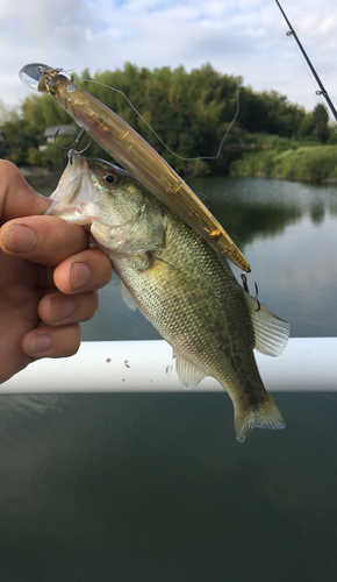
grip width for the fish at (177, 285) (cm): 4.7
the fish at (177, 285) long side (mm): 170
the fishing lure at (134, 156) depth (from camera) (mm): 156
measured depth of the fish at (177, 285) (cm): 19.7
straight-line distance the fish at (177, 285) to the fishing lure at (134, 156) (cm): 6.7
